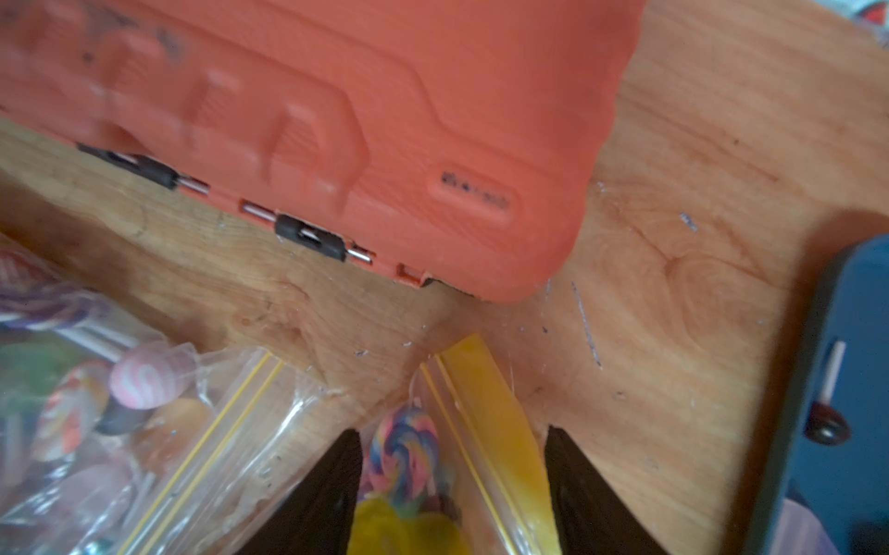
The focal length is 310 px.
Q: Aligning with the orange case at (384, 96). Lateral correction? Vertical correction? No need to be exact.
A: Roughly 1 in left and 3 in up.
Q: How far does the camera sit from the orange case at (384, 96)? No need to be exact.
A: Maybe 3 in.
